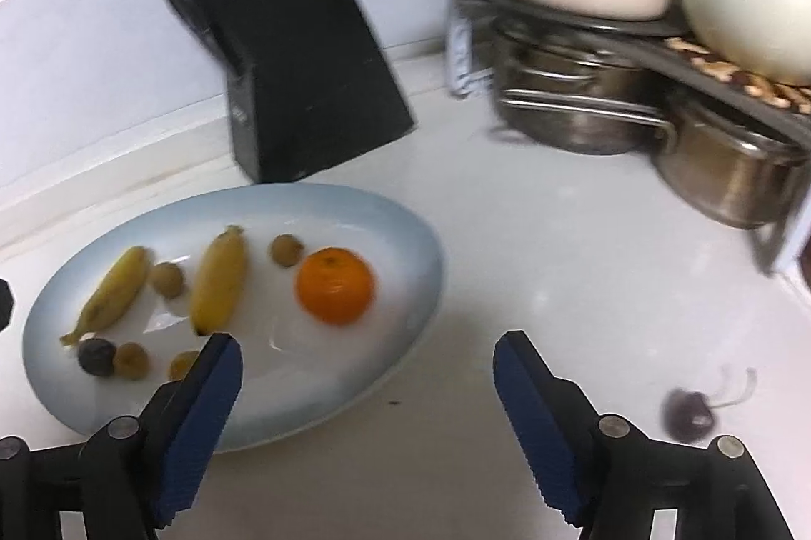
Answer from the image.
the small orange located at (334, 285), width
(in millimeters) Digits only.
47
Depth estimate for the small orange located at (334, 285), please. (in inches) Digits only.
9.9
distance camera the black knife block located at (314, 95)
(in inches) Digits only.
14.3
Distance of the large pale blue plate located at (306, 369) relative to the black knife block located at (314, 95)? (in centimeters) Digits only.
22.6
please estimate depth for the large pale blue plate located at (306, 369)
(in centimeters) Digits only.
24.4
